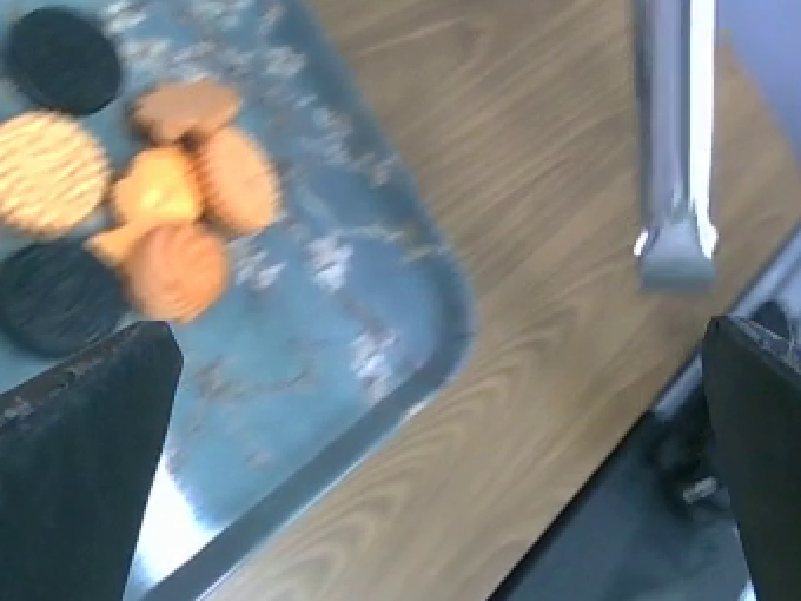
Is the round orange cookie at [38, 168] closer to the image's left edge than to its right edge?
(a) no
(b) yes
-> b
If you push the round orange cookie at [38, 168] sideways from its right side, as seen from the camera, does it move away from the gripper or toward the gripper?
(a) away from the gripper
(b) toward the gripper
-> a
